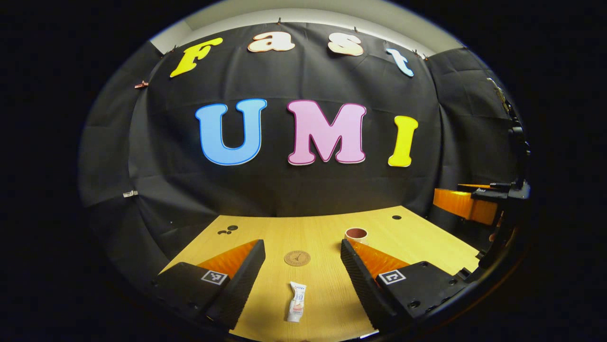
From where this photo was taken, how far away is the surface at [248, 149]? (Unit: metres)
0.597 m
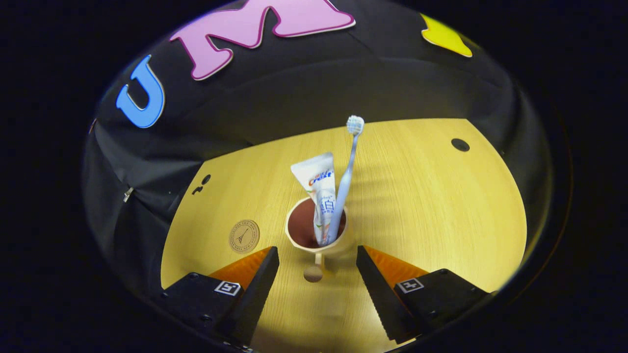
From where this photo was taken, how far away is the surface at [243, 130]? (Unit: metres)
0.420 m
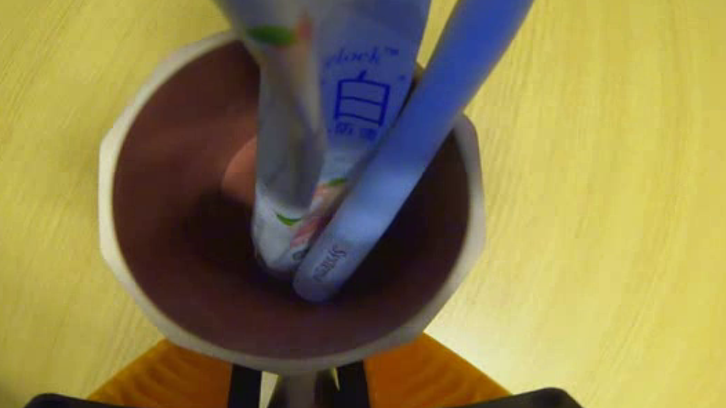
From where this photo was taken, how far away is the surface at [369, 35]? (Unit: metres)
0.060 m
